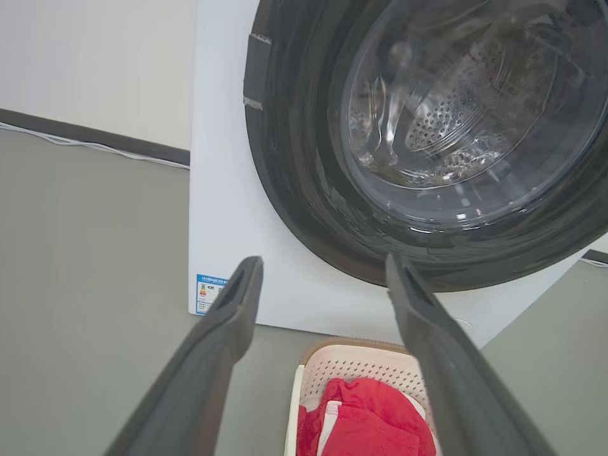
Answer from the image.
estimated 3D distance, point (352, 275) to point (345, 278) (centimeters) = 4.5
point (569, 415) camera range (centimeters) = 59.8
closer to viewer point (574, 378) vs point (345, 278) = point (345, 278)
